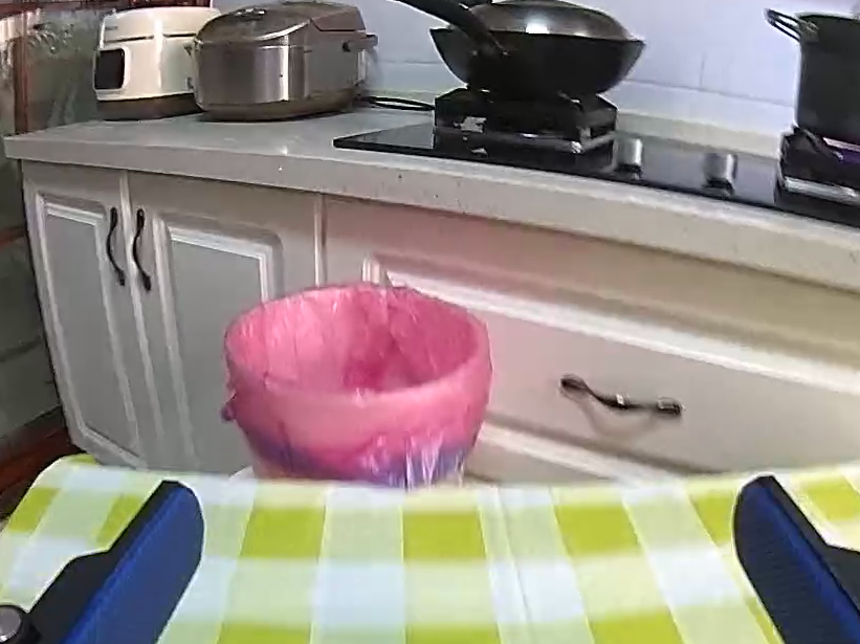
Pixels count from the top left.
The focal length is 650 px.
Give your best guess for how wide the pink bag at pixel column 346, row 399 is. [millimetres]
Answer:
218 mm
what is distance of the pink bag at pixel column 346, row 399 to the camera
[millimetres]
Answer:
477 mm
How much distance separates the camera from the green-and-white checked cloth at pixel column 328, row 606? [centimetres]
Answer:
36.7 cm
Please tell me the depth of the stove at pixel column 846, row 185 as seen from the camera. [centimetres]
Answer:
67.1 cm
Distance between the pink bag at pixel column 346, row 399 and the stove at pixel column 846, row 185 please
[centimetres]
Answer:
61.6 cm
